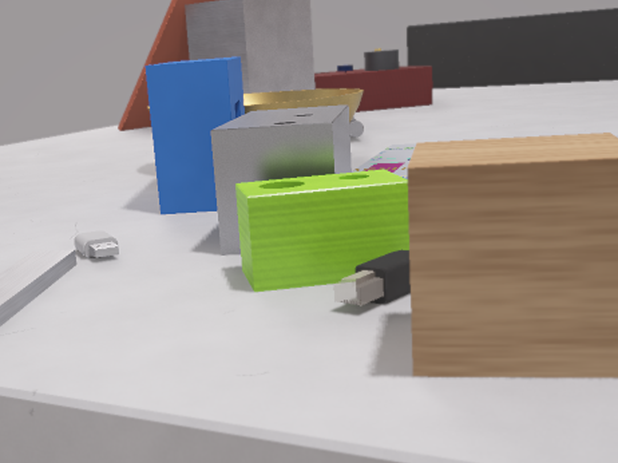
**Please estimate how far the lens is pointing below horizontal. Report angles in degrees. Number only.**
11

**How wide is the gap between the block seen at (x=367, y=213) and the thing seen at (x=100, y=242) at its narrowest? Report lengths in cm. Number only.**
7

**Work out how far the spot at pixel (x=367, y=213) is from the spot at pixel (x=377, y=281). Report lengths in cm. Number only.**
4

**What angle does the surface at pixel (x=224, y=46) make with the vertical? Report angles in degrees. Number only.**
0

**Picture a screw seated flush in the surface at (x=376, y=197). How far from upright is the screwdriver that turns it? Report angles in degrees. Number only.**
90

